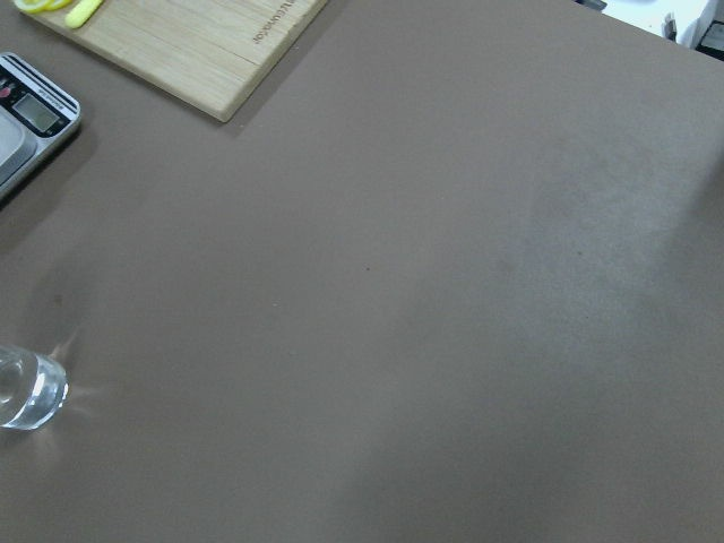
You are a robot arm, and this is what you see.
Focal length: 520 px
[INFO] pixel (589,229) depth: 43.1 centimetres
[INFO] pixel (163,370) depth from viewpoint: 43.1 centimetres
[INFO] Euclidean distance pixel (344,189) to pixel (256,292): 12.1 centimetres
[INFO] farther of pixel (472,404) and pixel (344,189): Pixel (344,189)
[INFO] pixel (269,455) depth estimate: 39.8 centimetres
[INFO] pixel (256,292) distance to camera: 44.6 centimetres
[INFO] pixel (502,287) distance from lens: 42.3 centimetres
